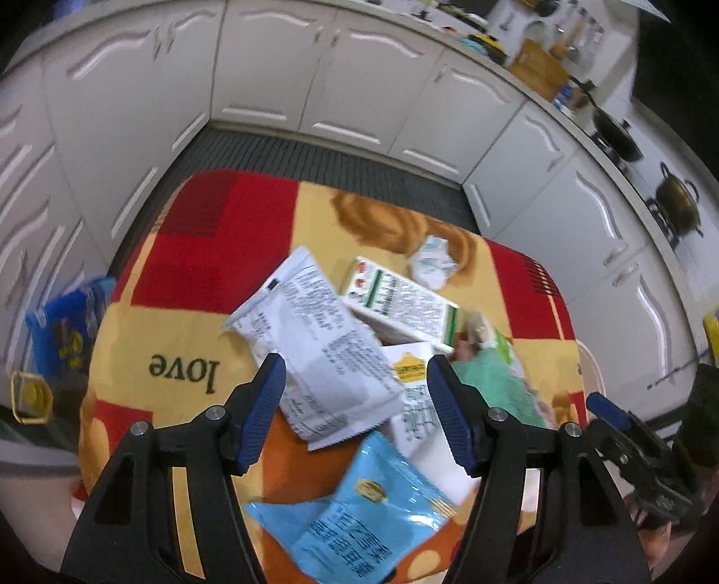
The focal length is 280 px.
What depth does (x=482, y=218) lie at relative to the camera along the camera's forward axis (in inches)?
47.77

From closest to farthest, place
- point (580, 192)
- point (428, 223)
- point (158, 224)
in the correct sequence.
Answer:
point (158, 224), point (428, 223), point (580, 192)

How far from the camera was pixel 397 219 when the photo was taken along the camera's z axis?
0.32 m

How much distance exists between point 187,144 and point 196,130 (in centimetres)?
9.3

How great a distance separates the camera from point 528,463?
0.197 ft

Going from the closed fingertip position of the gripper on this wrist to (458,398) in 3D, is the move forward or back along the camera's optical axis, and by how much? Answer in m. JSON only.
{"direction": "back", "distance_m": 0.046}

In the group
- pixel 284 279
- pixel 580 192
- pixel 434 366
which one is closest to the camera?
pixel 434 366

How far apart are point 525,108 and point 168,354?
1.50m

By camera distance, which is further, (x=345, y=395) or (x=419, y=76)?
(x=419, y=76)

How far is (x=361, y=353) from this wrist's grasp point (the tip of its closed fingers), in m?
0.05

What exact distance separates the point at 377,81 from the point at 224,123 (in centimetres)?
75.0

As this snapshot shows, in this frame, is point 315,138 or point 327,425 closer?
point 327,425

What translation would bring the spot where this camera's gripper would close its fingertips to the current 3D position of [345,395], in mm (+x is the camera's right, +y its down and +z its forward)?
(-6, 26, 27)

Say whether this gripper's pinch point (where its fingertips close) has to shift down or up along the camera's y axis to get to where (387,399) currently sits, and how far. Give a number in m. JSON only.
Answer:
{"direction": "down", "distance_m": 0.030}

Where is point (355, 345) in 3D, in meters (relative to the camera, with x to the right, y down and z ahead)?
(0.000, 0.034, 0.181)

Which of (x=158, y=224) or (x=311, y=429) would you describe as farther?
(x=158, y=224)

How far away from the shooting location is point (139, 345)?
161 millimetres

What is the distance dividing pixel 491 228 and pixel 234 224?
1.20 metres

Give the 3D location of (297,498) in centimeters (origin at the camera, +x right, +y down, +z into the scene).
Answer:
(-4.1, 14.2, 15.0)

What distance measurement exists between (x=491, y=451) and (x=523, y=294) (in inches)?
13.53

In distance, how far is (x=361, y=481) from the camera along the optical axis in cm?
12.2

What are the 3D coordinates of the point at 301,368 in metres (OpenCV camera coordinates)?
(-0.032, 0.044, 0.159)

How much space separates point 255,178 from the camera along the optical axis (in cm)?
27.9

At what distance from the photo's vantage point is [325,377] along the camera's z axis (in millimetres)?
159

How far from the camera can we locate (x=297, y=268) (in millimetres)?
195

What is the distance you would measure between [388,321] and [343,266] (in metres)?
0.08

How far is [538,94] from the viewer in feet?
2.60
